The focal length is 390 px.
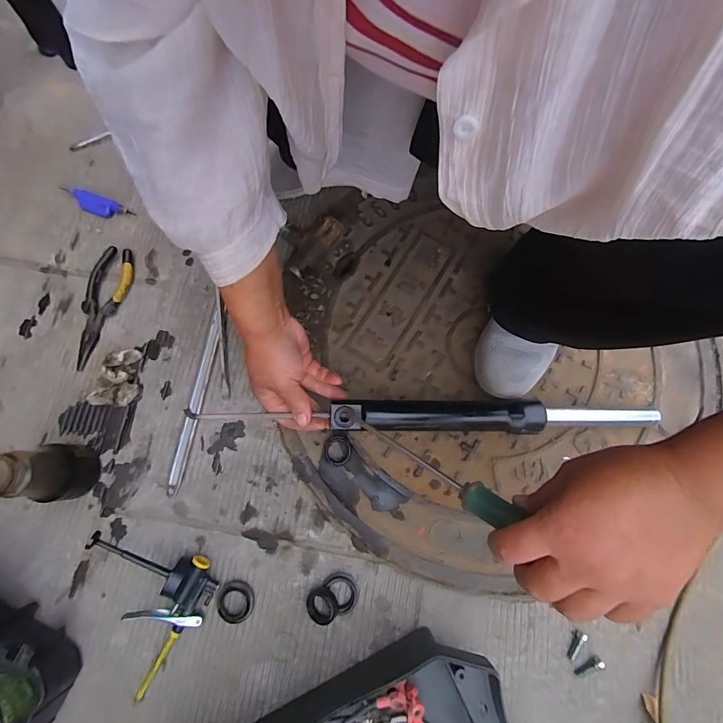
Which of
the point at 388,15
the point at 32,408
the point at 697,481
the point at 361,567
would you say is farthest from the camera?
the point at 32,408

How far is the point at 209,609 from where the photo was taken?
44.7 cm

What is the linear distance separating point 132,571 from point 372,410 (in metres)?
0.345

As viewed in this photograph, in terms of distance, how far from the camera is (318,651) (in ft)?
1.442

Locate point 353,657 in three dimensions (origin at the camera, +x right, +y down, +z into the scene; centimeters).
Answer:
(-0.9, 33.3, 43.9)

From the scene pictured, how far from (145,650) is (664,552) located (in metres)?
0.519

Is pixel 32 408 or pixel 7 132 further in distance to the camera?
pixel 7 132

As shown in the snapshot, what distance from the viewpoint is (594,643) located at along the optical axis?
0.440 meters

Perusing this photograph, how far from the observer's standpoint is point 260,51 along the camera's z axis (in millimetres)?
221

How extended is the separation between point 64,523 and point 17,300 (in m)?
0.317

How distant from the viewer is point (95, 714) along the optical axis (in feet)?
1.388

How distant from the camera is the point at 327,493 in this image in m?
0.484

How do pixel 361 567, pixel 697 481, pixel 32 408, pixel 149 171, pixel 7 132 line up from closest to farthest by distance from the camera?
pixel 697 481, pixel 149 171, pixel 361 567, pixel 32 408, pixel 7 132

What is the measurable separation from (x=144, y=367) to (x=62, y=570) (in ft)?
0.843

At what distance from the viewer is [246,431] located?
498mm

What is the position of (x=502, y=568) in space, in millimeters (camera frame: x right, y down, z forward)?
(168, 247, 465)

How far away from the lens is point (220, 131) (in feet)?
0.925

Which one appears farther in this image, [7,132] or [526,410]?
[7,132]

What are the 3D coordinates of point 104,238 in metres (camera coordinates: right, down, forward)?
(-0.379, -0.180, 0.573)

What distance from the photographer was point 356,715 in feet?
1.311

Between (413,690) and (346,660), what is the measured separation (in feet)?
0.256

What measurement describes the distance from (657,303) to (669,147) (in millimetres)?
176

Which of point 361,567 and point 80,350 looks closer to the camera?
point 361,567
